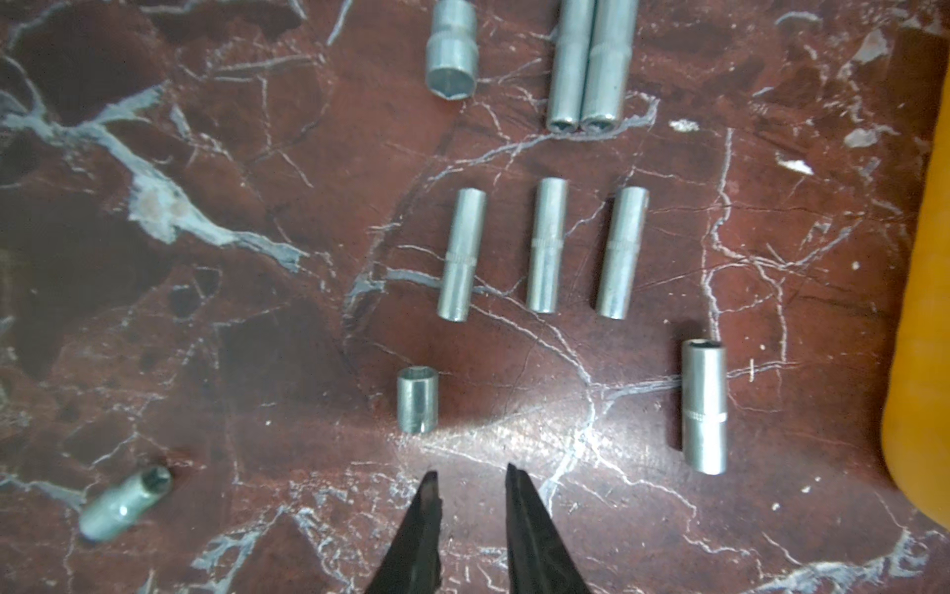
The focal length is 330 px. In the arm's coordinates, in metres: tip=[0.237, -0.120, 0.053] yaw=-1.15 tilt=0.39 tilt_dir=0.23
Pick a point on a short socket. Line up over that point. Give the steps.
Short socket: pixel (704, 353)
Where the gripper would land: (466, 416)
Offset right in the image ≈ 0.095 m
Offset up in the image ≈ 0.026 m
Image right, in the arm's axes = (cos(yaw), sin(yaw)) = (cos(-1.15), sin(-1.15)) = (0.408, -0.913)
Image up, in the arm's axes = (-sin(yaw), cos(yaw)) = (0.913, 0.408)
Move = offset right × image right + offset up × image up = 0.095 × (0.408, -0.913) + 0.026 × (0.913, 0.408) = (0.062, -0.076) m
Goal = tip + move = (0.237, -0.120) + (0.062, -0.076) = (0.299, -0.196) m
Length of the move = √(0.062² + (-0.076)²) = 0.098 m
Lined up before the move (within 0.02 m)? 0.098 ≥ 0.02, so no
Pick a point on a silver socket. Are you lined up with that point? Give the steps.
Silver socket: pixel (631, 203)
Where the gripper would land: (466, 416)
Offset right in the image ≈ 0.061 m
Offset up in the image ≈ 0.079 m
Image right, in the arm's axes = (cos(yaw), sin(yaw)) = (cos(-1.15), sin(-1.15)) = (0.408, -0.913)
Image up, in the arm's axes = (-sin(yaw), cos(yaw)) = (0.913, 0.408)
Move = offset right × image right + offset up × image up = 0.061 × (0.408, -0.913) + 0.079 × (0.913, 0.408) = (0.097, -0.023) m
Goal = tip + move = (0.237, -0.120) + (0.097, -0.023) = (0.334, -0.143) m
Length of the move = √(0.097² + (-0.023)²) = 0.100 m
Lined up (within 0.02 m)? 0.100 ≥ 0.02, so no
